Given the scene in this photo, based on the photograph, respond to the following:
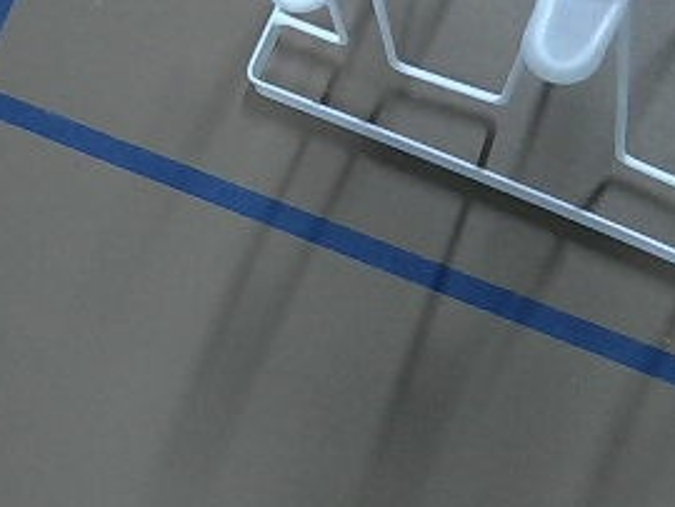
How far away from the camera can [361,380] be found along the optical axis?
1.352 ft

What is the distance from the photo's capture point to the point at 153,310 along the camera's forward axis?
42.6cm

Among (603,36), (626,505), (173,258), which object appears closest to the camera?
(603,36)

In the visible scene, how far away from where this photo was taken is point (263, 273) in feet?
1.388

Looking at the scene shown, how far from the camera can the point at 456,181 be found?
0.420m

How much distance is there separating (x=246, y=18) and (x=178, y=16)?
2.6 cm

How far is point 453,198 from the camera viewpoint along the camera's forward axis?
0.419m

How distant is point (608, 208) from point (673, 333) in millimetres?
50

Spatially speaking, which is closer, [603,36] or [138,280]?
[603,36]

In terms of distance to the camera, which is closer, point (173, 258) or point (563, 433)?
point (563, 433)

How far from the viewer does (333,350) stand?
0.415m

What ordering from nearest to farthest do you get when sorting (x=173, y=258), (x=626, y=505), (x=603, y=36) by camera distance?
(x=603, y=36) < (x=626, y=505) < (x=173, y=258)

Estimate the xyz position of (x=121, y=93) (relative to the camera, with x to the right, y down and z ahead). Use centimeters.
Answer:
(-8.2, -6.1, 44.1)

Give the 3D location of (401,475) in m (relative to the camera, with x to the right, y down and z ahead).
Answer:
(0.022, 0.078, 0.405)

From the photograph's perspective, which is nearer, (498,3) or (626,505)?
(626,505)

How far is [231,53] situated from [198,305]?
3.81 inches

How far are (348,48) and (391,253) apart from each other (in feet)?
0.261

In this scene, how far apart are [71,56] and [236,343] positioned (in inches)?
5.10

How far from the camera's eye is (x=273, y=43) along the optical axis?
1.424 feet

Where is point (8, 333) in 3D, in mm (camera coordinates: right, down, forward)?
(-121, 29, 431)

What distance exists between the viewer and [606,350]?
0.404m

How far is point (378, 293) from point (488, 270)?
1.59 inches

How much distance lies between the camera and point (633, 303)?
405 millimetres
